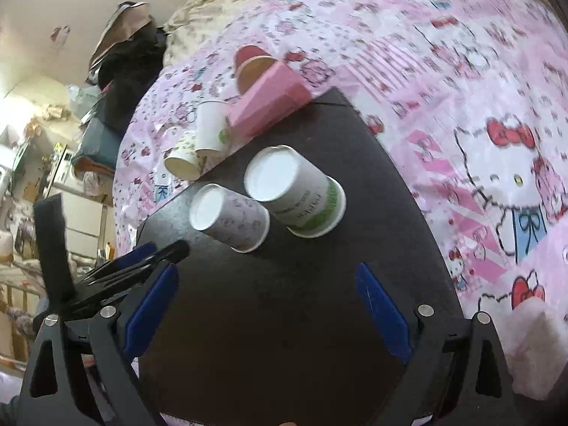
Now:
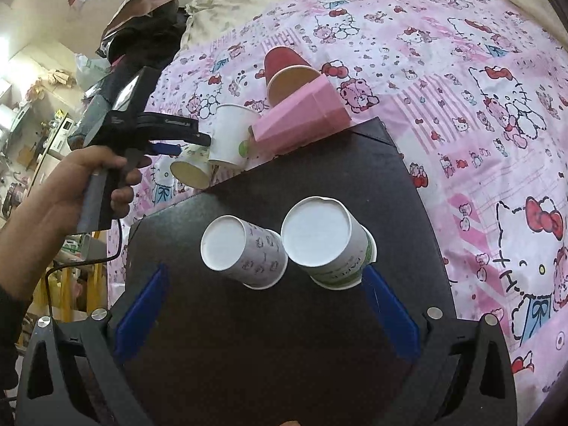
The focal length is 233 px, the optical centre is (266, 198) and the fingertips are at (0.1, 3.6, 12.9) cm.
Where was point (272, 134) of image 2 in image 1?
[244, 118]
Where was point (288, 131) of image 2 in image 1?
[256, 112]
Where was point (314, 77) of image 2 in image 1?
[272, 63]
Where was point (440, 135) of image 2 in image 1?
[388, 85]
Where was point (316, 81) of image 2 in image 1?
[273, 66]
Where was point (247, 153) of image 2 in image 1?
[227, 140]
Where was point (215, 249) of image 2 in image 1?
[200, 215]
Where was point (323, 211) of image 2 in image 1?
[276, 158]
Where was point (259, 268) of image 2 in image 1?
[240, 226]
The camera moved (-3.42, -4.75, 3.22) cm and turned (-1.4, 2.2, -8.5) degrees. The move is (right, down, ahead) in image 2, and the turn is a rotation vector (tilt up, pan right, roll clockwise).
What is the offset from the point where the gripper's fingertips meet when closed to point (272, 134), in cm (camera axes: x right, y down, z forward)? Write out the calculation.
In image 1: (244, 118)
Lens distortion: too large to triangulate
Depth by eye ≈ 28.8 cm
Right of the camera ≈ 0.8 cm
Down from the camera ≈ -8.2 cm
Offset = (right, down, depth) − fingertips = (0.8, -8.2, 28.8) − (0.1, 3.6, 12.9) = (0.7, -11.8, 15.9) cm
Between the fingers? no
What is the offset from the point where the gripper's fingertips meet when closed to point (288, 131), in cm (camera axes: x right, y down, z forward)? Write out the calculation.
In image 1: (256, 112)
Lens distortion: small
Corrected for the turn = (256, 112) rotated by (1.4, -2.2, 8.5) degrees = (260, 104)
Disparity in x = 260 − 288 = -28 px
Pixels from centre = 260 − 266 = -6 px
Depth = (focal length × move right − pixels from centre × move ahead) ÷ disparity = (233 × (-3.42) − (-6) × 3.22) ÷ (-28) = (-796.86 − (-19.32)) ÷ (-28) = -777.54 ÷ (-28) = 27.8 cm
Right of the camera ≈ 2.7 cm
Down from the camera ≈ -8.3 cm
Offset = (right, down, depth) − fingertips = (2.7, -8.3, 27.8) − (0.1, 3.6, 12.9) = (2.6, -11.9, 14.9) cm
Between the fingers? no
